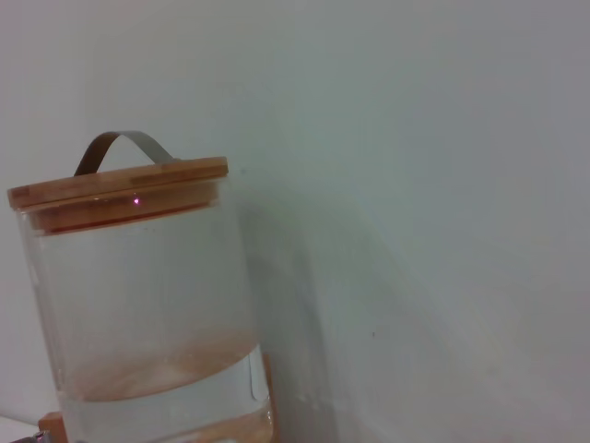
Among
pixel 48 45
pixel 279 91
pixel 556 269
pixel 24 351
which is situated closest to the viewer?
pixel 556 269

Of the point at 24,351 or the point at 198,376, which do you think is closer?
the point at 198,376

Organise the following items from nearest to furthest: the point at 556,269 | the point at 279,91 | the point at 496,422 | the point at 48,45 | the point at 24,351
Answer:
the point at 556,269, the point at 496,422, the point at 279,91, the point at 48,45, the point at 24,351

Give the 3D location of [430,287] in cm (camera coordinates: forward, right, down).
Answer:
(42.0, 9.7, 4.7)

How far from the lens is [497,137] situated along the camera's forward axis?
0.371 m

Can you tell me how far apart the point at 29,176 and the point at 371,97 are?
488 mm

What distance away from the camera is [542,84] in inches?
13.80

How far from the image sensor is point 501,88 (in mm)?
365

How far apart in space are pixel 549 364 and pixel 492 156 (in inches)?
5.74

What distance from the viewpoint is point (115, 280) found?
36.8cm

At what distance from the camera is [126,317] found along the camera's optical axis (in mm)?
371

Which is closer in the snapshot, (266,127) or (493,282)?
(493,282)

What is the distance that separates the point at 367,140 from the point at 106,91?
1.015ft

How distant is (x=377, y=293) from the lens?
1.467ft

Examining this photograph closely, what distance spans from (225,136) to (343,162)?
0.124m

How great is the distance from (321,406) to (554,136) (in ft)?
0.992

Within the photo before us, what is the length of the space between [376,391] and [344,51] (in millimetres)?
275

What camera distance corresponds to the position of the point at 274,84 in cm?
46.3

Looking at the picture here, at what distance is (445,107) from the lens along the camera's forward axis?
387 millimetres

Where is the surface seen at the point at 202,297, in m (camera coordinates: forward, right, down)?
(0.389, -0.069, 0.051)

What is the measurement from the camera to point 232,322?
40.6 centimetres

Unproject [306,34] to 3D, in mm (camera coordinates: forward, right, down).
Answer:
(437, 4, -148)

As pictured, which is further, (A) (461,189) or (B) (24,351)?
(B) (24,351)
